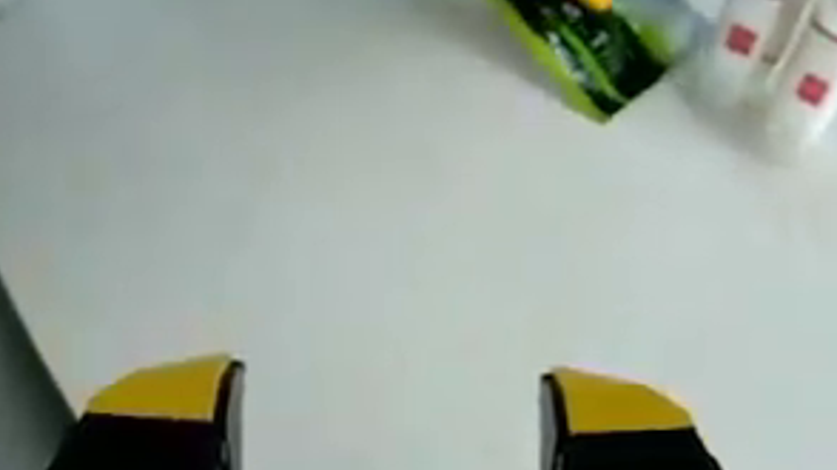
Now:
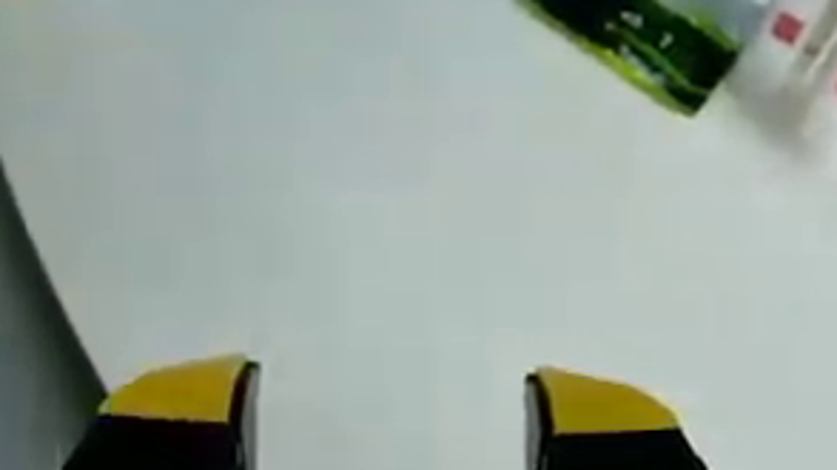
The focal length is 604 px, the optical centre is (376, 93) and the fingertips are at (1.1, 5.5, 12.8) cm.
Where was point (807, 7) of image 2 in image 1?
[758, 16]
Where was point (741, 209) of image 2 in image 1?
[712, 216]
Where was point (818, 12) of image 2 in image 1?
[771, 20]
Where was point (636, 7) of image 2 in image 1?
[601, 26]
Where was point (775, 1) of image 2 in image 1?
[727, 14]
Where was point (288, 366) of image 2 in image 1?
[270, 388]
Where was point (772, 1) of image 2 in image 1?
[724, 15]
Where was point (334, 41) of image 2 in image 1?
[300, 86]
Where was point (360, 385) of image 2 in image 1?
[345, 410]
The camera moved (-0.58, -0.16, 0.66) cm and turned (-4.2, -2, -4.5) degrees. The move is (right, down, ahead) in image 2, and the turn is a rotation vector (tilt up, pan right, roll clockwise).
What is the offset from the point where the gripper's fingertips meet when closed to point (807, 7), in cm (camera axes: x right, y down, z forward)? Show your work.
In image 1: (758, 16)
Lens distortion: too large to triangulate
Depth by eye ≈ 23.2 cm
Right of the camera ≈ 20.5 cm
Down from the camera ≈ -4.1 cm
Offset = (right, down, depth) − fingertips = (20.5, -4.1, 23.2) − (1.1, 5.5, 12.8) = (19.4, -9.6, 10.4) cm
Would the fingertips close on that exact spot? no
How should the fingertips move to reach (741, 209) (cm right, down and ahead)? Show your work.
In image 1: (712, 216)
Lens distortion: too large to triangulate
Depth by eye ≈ 22.9 cm
Right of the camera ≈ 16.2 cm
Down from the camera ≈ 5.1 cm
Offset = (right, down, depth) − fingertips = (16.2, 5.1, 22.9) − (1.1, 5.5, 12.8) = (15.1, -0.4, 10.1) cm
Would the fingertips close on that exact spot? no
